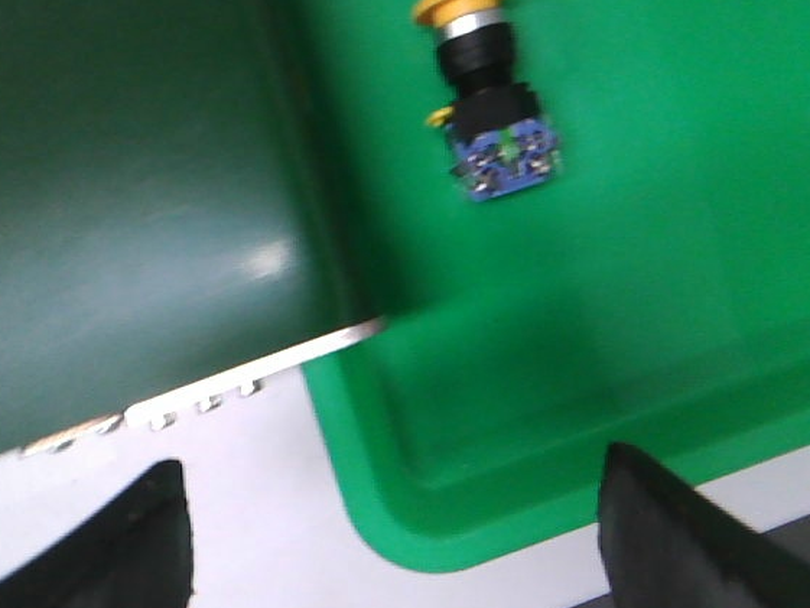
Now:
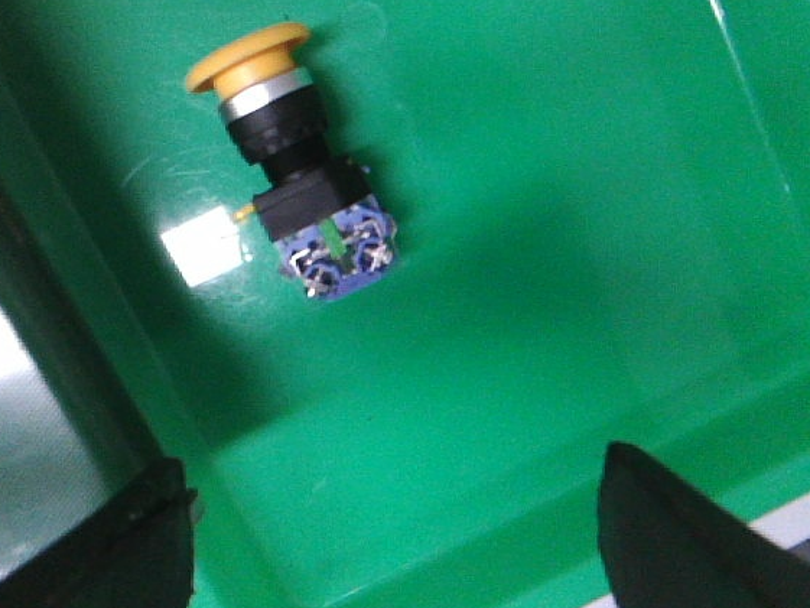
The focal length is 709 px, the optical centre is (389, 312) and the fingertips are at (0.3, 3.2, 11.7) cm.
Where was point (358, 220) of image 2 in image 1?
[530, 132]
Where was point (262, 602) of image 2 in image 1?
[386, 459]
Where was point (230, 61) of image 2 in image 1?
out of view
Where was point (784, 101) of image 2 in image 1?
out of view
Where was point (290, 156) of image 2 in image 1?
[482, 78]
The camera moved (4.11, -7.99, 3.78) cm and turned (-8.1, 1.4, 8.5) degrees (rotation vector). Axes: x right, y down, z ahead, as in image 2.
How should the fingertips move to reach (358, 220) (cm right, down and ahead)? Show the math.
Match in image 1: (530, 132)
Lens distortion: small
Corrected for the turn = (530, 132) rotated by (8.1, -1.4, -8.5) degrees = (482, 3)
Disparity in y = 3 - 220 = -217 px
Pixels from centre = 3 - 312 = -309 px
Depth = (focal length * move down - pixels from centre * move ahead) / disparity = (709 * (-7.99) - (-309) * 3.78) / (-217) = (-5664.91 - (-1168.02)) / (-217) = -4496.89 / (-217) = 20.7 cm
Right of the camera = (x - centre x) * depth / focal length = (358 - 389) * 20.7 / 709 = -0.9 cm
Down from the camera = (y - centre y) * depth / focal length = (220 - 312) * 20.7 / 709 = -2.7 cm
From the fingertips = (right, down, depth) - fingertips = (-0.9, -2.7, 20.7) - (0.3, 3.2, 11.7) = (-1.2, -5.9, 9.0) cm
Is that point where the fingertips would close? no
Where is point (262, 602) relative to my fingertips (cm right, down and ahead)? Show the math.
Match in image 1: (386, 459)
Lens distortion: small
Corrected for the turn = (386, 459) rotated by (8.1, -1.4, -8.5) degrees = (383, 357)
Disparity in y = 357 - 602 = -245 px
Pixels from centre = 357 - 312 = 45 px
Depth = (focal length * move down - pixels from centre * move ahead) / disparity = (709 * (-7.99) - 45 * 3.78) / (-245) = (-5664.91 - 170.1) / (-245) = -5835.01 / (-245) = 23.8 cm
Right of the camera = (x - centre x) * depth / focal length = (262 - 389) * 23.8 / 709 = -4.3 cm
Down from the camera = (y - centre y) * depth / focal length = (602 - 312) * 23.8 / 709 = 9.7 cm
From the fingertips = (right, down, depth) - fingertips = (-4.3, 9.7, 23.8) - (0.3, 3.2, 11.7) = (-4.6, 6.5, 12.1) cm
Is that point where the fingertips would close? no
